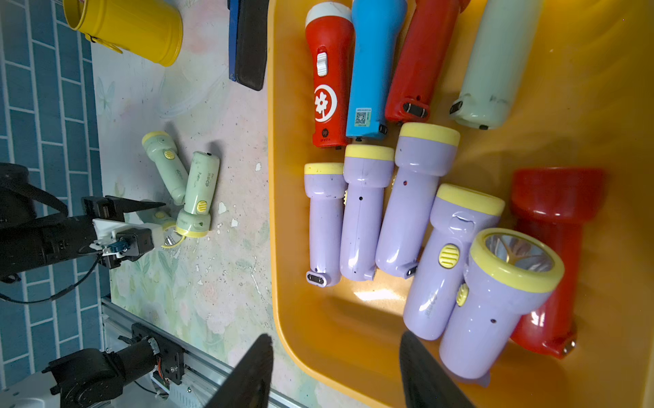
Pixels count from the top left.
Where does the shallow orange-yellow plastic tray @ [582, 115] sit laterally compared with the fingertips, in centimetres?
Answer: Right by 18.0 cm.
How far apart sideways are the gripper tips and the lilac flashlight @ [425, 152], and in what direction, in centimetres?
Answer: Right by 7.1 cm.
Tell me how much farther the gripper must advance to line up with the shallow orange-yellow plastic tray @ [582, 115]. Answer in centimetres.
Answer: Around 11.5 cm.
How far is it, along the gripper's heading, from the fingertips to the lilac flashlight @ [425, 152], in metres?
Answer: Around 0.111 m.
